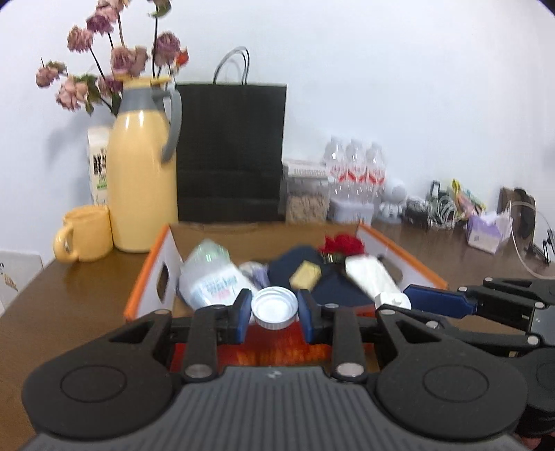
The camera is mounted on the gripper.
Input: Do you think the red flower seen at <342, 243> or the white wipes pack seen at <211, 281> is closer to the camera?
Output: The white wipes pack.
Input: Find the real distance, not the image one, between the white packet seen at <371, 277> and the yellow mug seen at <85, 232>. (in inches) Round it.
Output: 18 inches.
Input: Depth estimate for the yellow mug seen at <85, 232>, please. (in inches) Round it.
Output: 14 inches.
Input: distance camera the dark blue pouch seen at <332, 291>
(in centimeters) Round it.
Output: 28 centimeters.
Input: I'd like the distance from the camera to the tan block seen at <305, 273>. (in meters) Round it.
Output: 0.28 meters.
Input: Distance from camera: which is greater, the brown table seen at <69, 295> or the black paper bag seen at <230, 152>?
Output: The black paper bag.
